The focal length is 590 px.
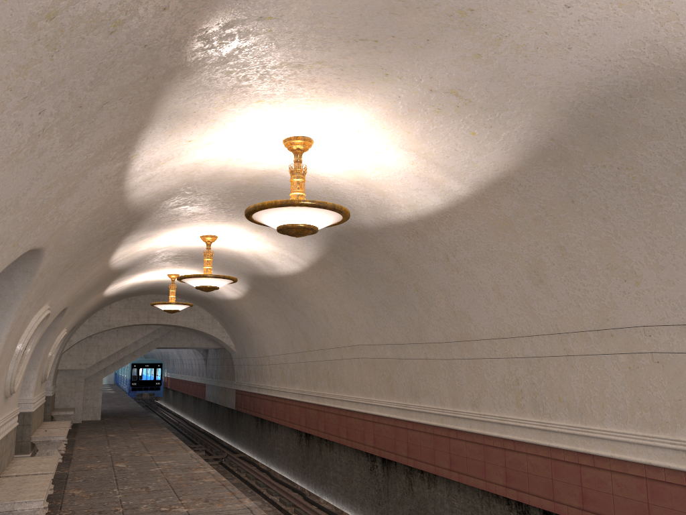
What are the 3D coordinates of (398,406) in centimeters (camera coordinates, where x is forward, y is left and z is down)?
(949, -89, 238)

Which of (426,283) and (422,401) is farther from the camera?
(422,401)

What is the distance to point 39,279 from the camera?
6.03 metres

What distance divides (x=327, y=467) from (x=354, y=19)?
1054 centimetres

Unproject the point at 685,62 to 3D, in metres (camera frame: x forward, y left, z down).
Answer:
(3.58, -2.06, -1.18)

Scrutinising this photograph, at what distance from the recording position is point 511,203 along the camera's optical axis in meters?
5.66

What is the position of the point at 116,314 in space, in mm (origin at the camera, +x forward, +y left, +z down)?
(18348, 7004, 1769)

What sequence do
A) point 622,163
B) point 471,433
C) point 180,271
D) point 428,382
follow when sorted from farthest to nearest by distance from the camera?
point 180,271
point 428,382
point 471,433
point 622,163

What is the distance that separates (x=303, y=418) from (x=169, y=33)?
38.6 feet

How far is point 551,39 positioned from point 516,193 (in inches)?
75.2

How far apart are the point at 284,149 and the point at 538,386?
3.77 metres

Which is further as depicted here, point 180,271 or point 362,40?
point 180,271

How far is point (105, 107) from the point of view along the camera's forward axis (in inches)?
134

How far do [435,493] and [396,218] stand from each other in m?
4.19

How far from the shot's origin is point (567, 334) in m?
6.03

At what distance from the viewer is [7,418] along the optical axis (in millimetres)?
7684

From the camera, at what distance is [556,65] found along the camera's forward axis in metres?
4.01

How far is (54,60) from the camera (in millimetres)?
2471

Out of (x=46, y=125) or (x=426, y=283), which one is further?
(x=426, y=283)

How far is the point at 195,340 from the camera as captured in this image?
70.7 ft

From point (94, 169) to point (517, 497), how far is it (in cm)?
568

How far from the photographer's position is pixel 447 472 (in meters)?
8.16

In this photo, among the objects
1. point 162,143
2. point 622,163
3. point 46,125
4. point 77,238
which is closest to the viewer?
point 46,125
